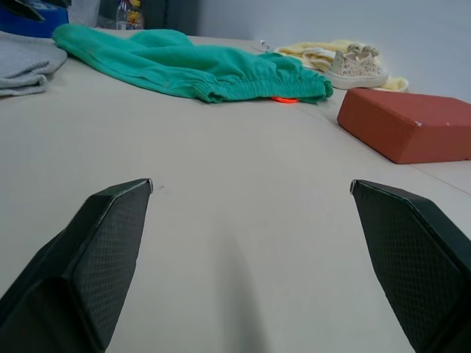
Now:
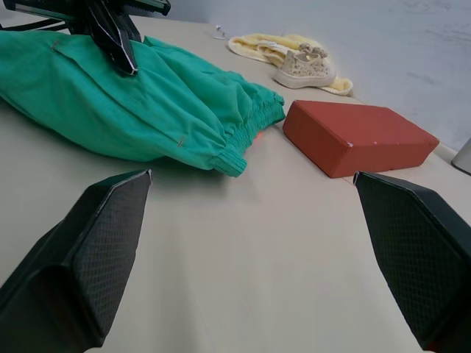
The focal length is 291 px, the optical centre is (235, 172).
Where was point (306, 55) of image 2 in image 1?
[355, 56]
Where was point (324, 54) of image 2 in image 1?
[376, 52]
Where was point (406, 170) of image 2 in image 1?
out of view
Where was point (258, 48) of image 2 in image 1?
[304, 56]
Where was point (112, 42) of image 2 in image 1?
moved
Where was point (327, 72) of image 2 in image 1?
[379, 72]
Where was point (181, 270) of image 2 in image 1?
[240, 236]
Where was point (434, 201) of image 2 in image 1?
on the gripper
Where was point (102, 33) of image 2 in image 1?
moved
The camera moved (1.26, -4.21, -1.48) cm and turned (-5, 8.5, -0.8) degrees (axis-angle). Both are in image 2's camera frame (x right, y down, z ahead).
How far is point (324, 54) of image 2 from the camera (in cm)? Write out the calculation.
Same point in image 1: (376, 52)
Lens distortion: small
With the camera's turn undone = (376, 52) rotated by (5, -8.5, 0.8) degrees = (332, 31)
Parallax in y = 31 - 54 = -23 px
Pixels from centre = 31 - 172 = -141 px
Depth = (focal length * move down - pixels from centre * move ahead) / parallax = (291 * (-4.21) - (-141) * (-1.48)) / (-23) = (-1225.11 - 208.68) / (-23) = -1433.79 / (-23) = 62.3 cm
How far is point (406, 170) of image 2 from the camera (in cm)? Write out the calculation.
Same point in image 1: out of view, so can't triangulate
Depth ~ 43.7 cm
